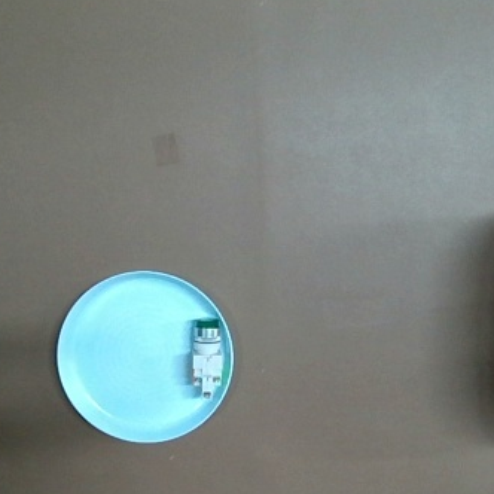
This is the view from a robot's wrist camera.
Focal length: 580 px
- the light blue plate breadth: 19 cm
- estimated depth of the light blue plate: 62 cm
